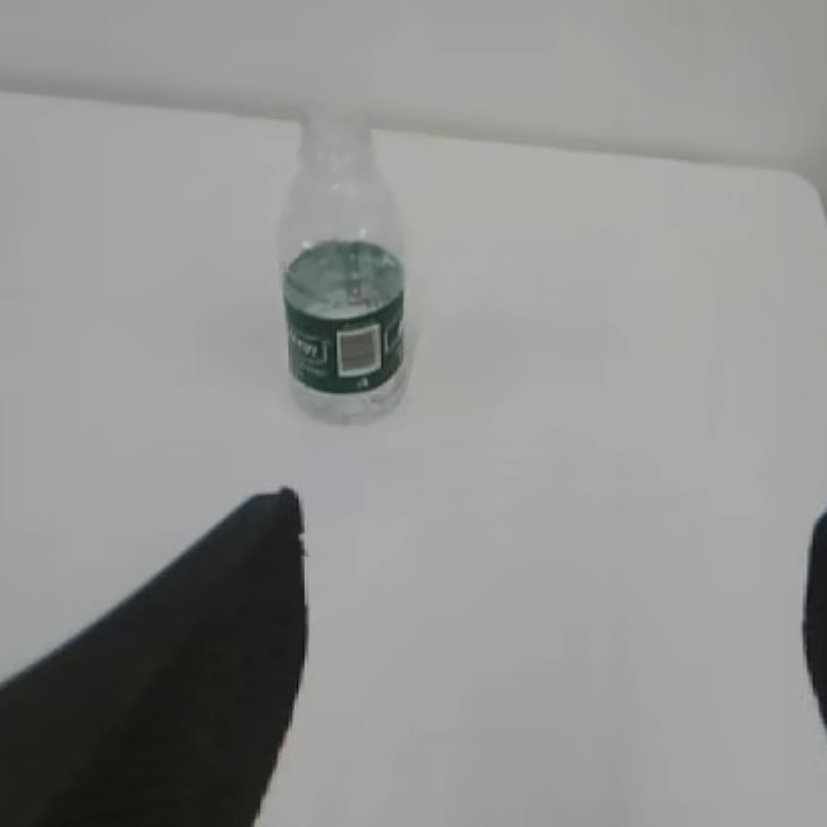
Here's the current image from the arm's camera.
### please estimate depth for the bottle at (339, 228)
Its depth is about 44cm.

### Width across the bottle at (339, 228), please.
6cm, roughly.

